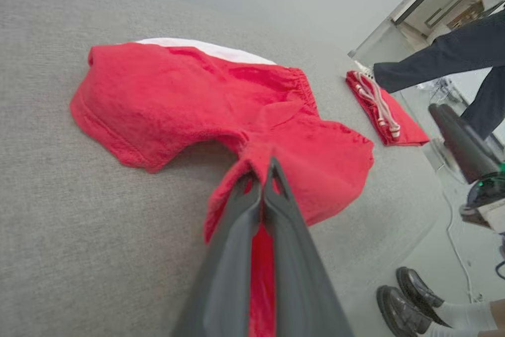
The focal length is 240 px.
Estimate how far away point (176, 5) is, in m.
0.357
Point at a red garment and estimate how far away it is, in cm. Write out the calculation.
Location: (390, 116)
Edges: (347, 75), (410, 145)
Size in pixels = sqrt((410 - 347)^2 + (145 - 75)^2) = 94 px
Physical size: about 19.0 cm
Depth = focal length * physical size / size in pixels = 240 * 19.0 / 94 = 48.5 cm
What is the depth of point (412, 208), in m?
0.397
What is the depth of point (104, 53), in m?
0.186
